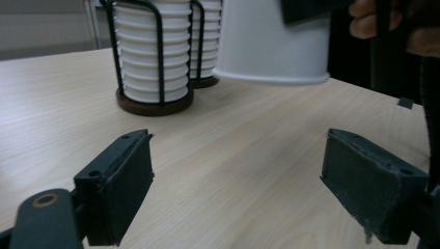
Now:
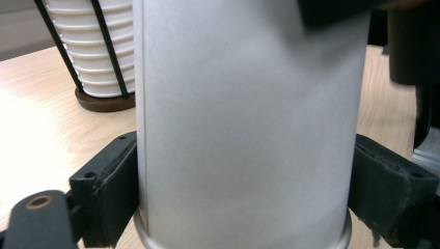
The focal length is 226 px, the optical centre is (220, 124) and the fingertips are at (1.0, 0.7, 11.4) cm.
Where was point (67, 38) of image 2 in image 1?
[124, 46]
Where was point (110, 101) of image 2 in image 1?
[147, 106]
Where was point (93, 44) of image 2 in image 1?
[146, 54]
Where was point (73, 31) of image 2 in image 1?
[130, 41]
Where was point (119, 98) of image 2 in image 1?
[156, 105]
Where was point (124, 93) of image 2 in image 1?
[161, 102]
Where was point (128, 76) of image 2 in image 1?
[168, 87]
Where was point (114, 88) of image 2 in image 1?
[154, 96]
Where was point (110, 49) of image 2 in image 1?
[160, 61]
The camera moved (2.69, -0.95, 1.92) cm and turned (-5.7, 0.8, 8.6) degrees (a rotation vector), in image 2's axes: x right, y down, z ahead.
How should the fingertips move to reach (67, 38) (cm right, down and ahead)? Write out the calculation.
Same point in image 1: (124, 46)
Lens distortion: small
Without the rotation = (124, 46) rotated by (5.7, -0.8, -8.6) degrees = (104, 36)
Parallax in x = 104 - 67 = 37 px
Pixels from centre = 104 - 220 = -116 px
Depth = (focal length · move right - pixels from centre · move ahead) / parallax = (226 · 2.69 - (-116) · 1.92) / 37 = (607.94 - (-222.72)) / 37 = 830.66 / 37 = 22.5 cm
Right of the camera ≈ -15.3 cm
Down from the camera ≈ -8.7 cm
From the fingertips = (right, down, depth) - fingertips = (-15.3, -8.7, 22.5) - (1.0, 0.7, 11.4) = (-16.3, -9.4, 11.1) cm
Between the fingers? no
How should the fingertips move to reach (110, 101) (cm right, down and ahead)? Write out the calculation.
Same point in image 1: (147, 106)
Lens distortion: small
Without the rotation = (147, 106) rotated by (5.7, -0.8, -8.6) degrees = (139, 95)
Parallax in x = 139 - 110 = 29 px
Pixels from centre = 139 - 220 = -81 px
Depth = (focal length · move right - pixels from centre · move ahead) / parallax = (226 · 2.69 - (-81) · 1.92) / 29 = (607.94 - (-155.52)) / 29 = 763.46 / 29 = 26.3 cm
Right of the camera = (x - centre x) · depth / focal length = (110 - 220) · 26.3 / 226 = -12.8 cm
Down from the camera = (y - centre y) · depth / focal length = (101 - 124) · 26.3 / 226 = -2.7 cm
From the fingertips = (right, down, depth) - fingertips = (-12.8, -2.7, 26.3) - (1.0, 0.7, 11.4) = (-13.8, -3.4, 14.9) cm
Between the fingers? no
